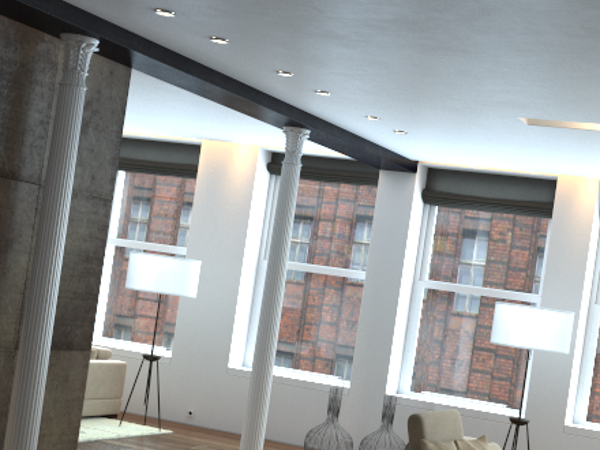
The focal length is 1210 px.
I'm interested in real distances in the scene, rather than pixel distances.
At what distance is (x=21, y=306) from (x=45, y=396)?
0.67 metres

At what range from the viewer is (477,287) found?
1200 cm

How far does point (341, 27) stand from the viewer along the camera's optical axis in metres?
6.45

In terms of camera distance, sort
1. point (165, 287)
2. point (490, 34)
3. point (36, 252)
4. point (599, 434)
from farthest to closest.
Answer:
point (165, 287)
point (599, 434)
point (36, 252)
point (490, 34)

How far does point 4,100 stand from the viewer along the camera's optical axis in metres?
7.21

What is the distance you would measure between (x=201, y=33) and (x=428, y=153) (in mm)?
4331

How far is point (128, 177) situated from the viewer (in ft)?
45.7

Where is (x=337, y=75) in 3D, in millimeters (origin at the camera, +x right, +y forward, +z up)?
(247, 7876, 961)

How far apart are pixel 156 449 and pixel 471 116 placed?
433 centimetres

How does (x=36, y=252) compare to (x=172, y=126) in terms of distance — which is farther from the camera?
(x=172, y=126)

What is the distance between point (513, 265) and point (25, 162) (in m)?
5.87

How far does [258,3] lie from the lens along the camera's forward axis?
6.19 m

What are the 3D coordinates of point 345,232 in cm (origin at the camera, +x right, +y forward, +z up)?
(48, 1270, -8)

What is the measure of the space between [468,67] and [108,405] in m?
6.79

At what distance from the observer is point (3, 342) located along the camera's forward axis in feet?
24.3

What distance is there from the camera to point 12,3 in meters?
6.68

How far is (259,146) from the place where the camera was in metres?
12.8

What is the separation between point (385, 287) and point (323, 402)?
52.7 inches

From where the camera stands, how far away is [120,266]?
1381 cm

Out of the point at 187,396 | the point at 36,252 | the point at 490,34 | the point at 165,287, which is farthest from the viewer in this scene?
the point at 187,396

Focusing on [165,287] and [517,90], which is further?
[165,287]

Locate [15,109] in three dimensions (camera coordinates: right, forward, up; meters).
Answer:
(-1.65, 7.30, 0.67)

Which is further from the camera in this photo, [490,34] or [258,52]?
[258,52]
